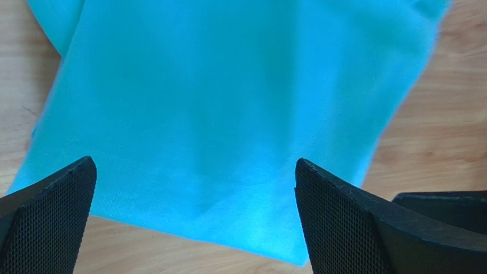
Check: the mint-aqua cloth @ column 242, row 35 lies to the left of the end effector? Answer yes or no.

no

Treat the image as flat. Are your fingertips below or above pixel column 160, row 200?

above

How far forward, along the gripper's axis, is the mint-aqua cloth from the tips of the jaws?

10.0 centimeters

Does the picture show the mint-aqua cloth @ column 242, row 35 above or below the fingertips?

above

